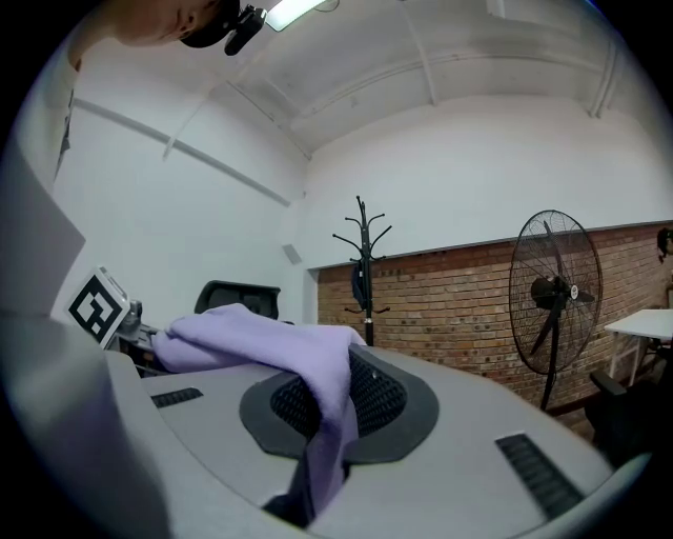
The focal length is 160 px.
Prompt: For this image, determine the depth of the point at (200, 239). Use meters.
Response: Roughly 0.891 meters.

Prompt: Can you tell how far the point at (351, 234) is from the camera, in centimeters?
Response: Roughly 136.9 centimeters.

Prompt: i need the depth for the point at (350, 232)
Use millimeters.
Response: Roughly 1376 millimeters.

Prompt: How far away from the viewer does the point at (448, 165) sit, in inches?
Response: Roughly 39.3 inches.

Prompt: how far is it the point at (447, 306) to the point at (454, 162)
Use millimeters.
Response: Roughly 1128 millimeters.

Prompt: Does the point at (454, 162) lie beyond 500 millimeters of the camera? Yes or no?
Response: Yes.

